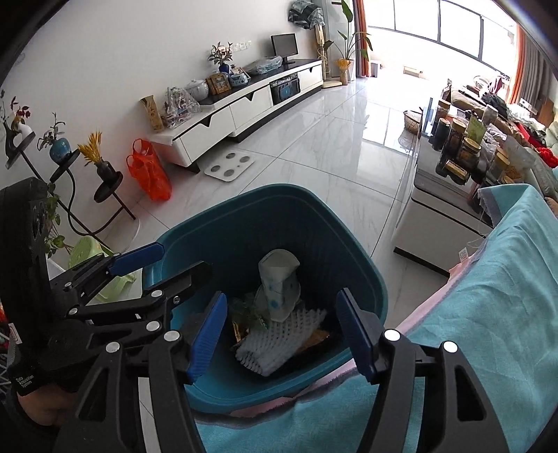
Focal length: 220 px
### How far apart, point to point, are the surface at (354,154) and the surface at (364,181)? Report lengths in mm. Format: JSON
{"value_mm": 281}

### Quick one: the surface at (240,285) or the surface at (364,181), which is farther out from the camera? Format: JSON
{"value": "surface at (364,181)"}

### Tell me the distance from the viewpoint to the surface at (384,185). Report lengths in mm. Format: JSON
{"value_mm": 1108}

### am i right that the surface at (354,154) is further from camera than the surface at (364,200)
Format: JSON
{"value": true}

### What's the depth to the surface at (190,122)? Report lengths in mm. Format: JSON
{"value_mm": 1137}

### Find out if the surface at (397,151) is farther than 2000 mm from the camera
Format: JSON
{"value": false}

